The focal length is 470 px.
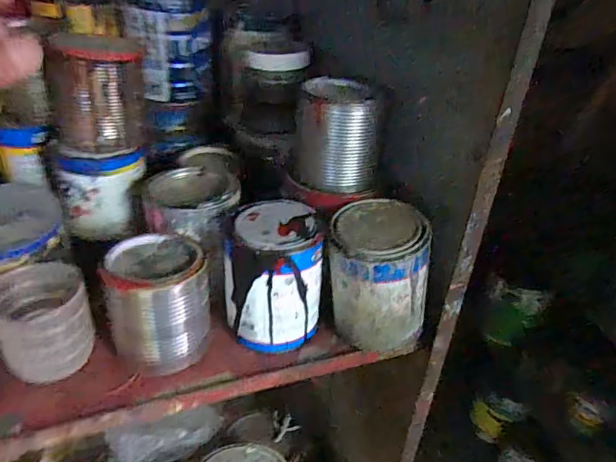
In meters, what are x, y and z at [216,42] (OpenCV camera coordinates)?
(-0.141, -0.291, 0.721)

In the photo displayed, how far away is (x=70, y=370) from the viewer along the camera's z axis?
1.499ft

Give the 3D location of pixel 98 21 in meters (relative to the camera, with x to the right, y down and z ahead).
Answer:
(-0.285, -0.285, 0.638)

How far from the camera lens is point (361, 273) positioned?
1.481ft

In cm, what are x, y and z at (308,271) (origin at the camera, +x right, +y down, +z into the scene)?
(0.1, 4.1, 47.1)

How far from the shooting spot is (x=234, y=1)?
27.46 inches

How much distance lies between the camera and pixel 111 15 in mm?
650

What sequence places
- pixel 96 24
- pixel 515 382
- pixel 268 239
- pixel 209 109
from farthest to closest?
1. pixel 515 382
2. pixel 209 109
3. pixel 96 24
4. pixel 268 239

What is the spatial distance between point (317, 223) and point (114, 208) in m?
0.266

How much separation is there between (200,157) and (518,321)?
3.031 ft

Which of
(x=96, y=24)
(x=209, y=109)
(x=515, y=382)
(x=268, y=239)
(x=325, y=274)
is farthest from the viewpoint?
(x=515, y=382)

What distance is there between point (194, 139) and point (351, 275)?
39.3cm

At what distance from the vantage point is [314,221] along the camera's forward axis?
48.9cm

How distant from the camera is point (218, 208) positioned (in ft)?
1.713

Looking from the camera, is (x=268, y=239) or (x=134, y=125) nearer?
(x=268, y=239)

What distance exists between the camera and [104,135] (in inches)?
21.09

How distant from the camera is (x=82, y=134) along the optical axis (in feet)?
1.738

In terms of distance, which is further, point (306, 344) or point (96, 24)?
point (96, 24)

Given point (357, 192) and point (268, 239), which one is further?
point (357, 192)

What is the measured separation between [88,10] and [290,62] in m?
0.276

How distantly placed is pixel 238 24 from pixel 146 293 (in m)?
0.457

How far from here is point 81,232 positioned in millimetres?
567

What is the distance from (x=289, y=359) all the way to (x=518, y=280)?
33.14 inches
